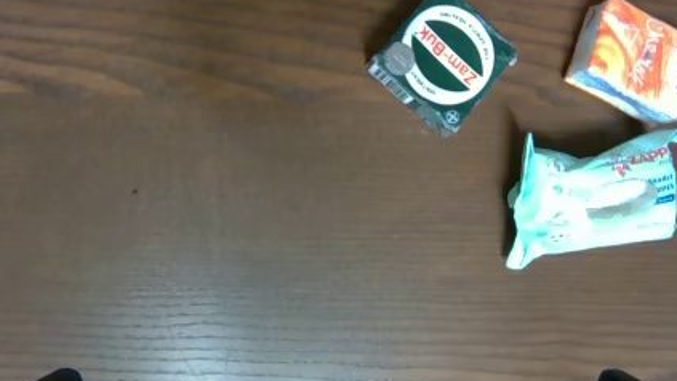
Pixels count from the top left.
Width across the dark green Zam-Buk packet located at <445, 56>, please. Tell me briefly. Just about 6.2 cm.
